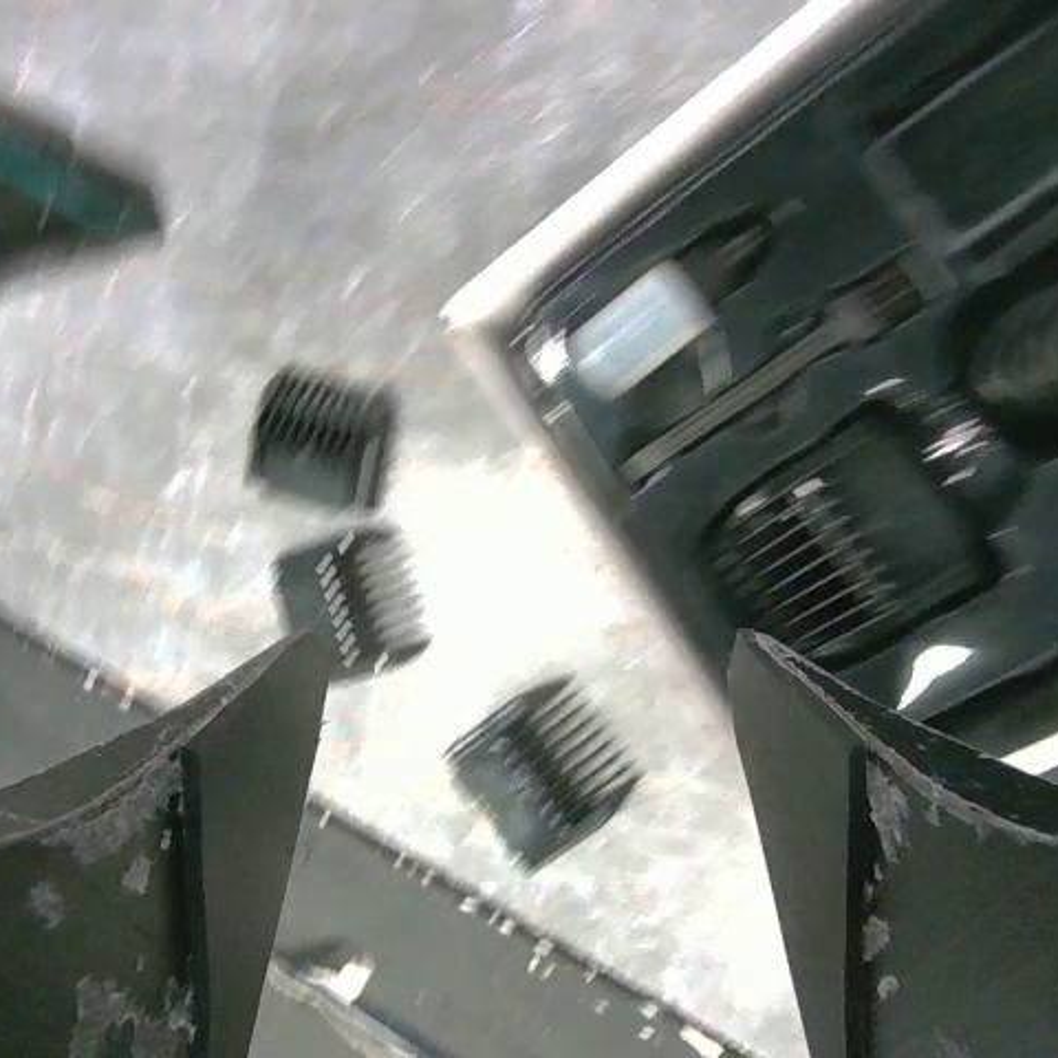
**To grasp the comb attachment @ 538,765, what opening width is needed? Report lengths in inches.**
1.8 inches.

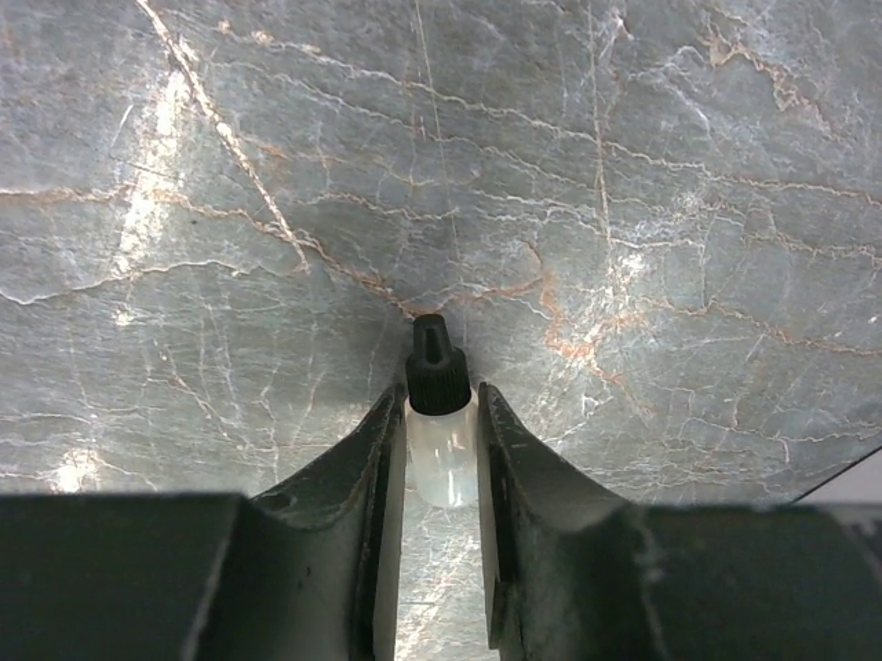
**To grasp the black ribbed cap, what opening width is needed? Report lengths in inches.**
0.6 inches.

